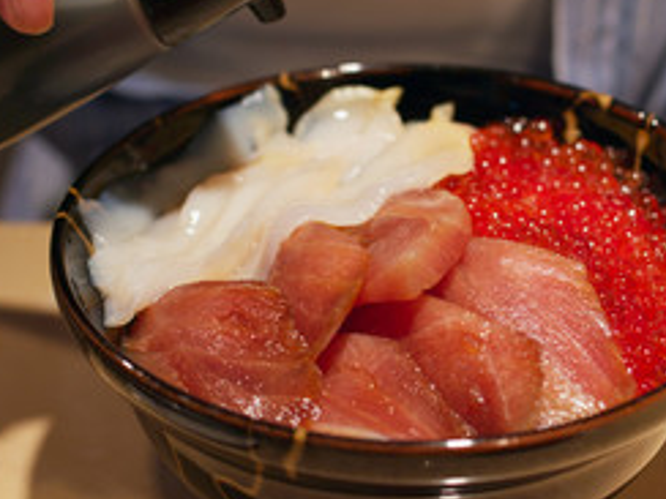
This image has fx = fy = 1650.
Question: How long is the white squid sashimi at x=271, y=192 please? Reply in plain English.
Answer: That's around 10.6 centimeters.

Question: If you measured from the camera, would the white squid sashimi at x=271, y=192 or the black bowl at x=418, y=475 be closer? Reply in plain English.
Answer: The closer one is the black bowl.

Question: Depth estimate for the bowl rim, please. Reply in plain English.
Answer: Somewhere near 34.2 centimeters.

